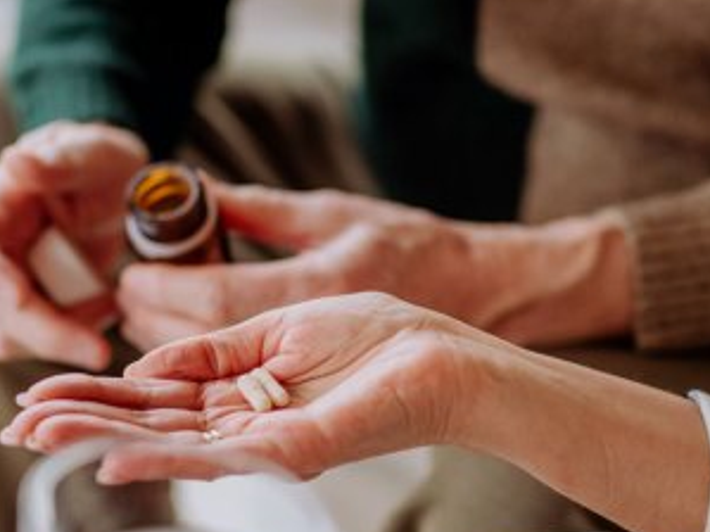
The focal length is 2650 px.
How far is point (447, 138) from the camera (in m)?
1.549
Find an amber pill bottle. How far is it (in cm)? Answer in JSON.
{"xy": [174, 217], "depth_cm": 129.4}
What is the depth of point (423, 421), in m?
1.107
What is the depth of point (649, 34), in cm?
143.4
